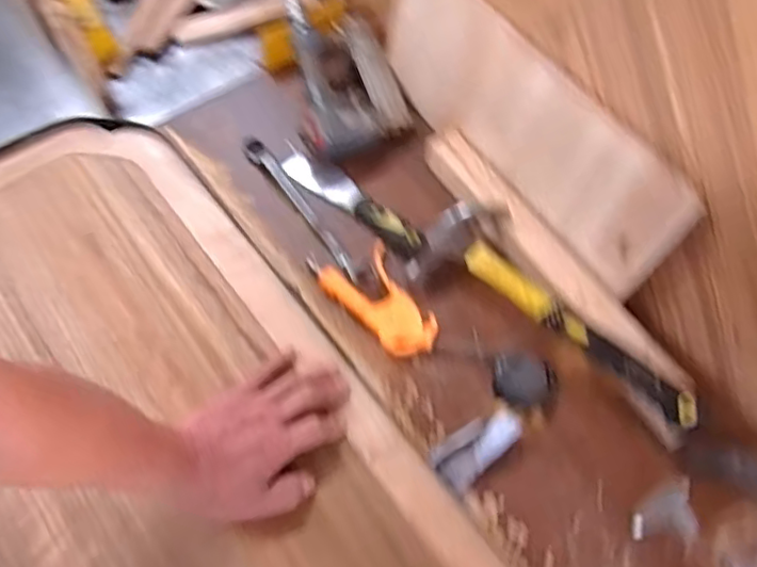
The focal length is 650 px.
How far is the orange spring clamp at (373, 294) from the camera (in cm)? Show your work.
Edge pixels: (308, 262), (433, 350)
Real size across the line of sight: about 16.6 cm
Apparent size = sqrt((433 - 308)^2 + (350 - 262)^2) = 153 px
Depth = focal length * real size / apparent size = 650 * 16.6 / 153 = 70.5 cm
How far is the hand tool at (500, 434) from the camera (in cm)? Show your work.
Edge pixels: (537, 357), (451, 491)
Real size across the line of sight: about 16.1 cm
Apparent size = sqrt((537 - 451)^2 + (491 - 357)^2) = 159 px
Depth = focal length * real size / apparent size = 650 * 16.1 / 159 = 65.8 cm
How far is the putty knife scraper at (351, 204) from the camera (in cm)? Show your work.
Edge pixels: (287, 156), (421, 247)
Real size across the line of sight: about 19.6 cm
Apparent size = sqrt((421 - 287)^2 + (247 - 156)^2) = 162 px
Depth = focal length * real size / apparent size = 650 * 19.6 / 162 = 78.6 cm
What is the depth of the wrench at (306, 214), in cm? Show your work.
Edge pixels: (245, 139), (352, 269)
Real size across the line of sight: about 19.9 cm
Apparent size = sqrt((352 - 245)^2 + (269 - 139)^2) = 168 px
Depth = focal length * real size / apparent size = 650 * 19.9 / 168 = 77.0 cm
